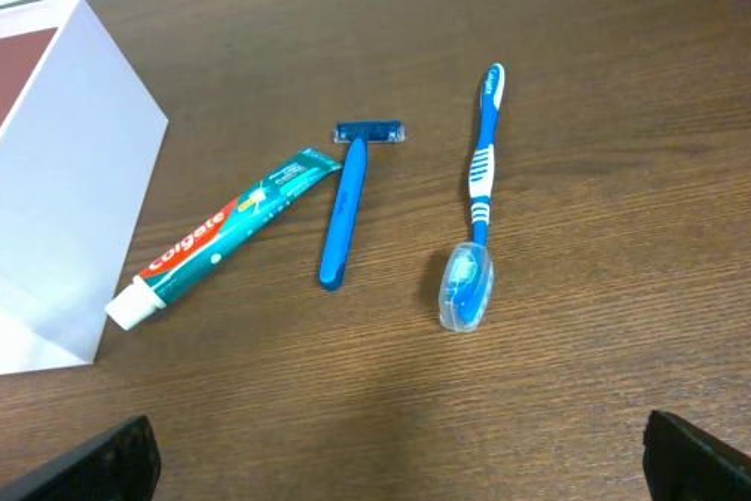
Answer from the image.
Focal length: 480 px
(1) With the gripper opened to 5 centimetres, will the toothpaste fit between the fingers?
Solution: yes
